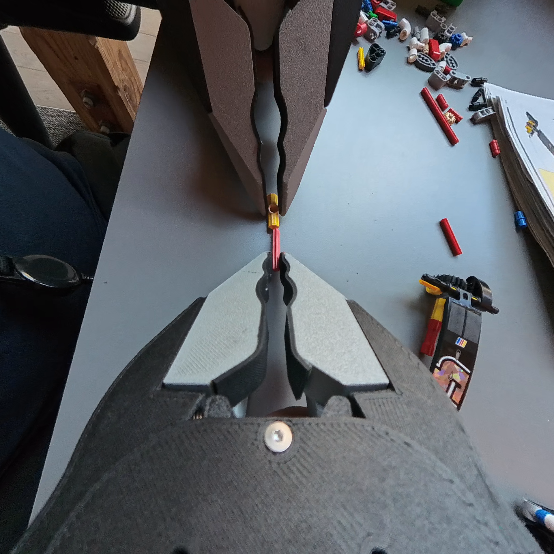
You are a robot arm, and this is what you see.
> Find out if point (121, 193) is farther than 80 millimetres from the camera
yes
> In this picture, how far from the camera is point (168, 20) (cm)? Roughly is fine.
around 10 centimetres
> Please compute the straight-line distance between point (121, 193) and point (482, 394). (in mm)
around 277 millimetres
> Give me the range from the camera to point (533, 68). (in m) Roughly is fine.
around 0.27 metres
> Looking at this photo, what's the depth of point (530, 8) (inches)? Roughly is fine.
around 12 inches
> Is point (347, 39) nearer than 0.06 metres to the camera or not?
no
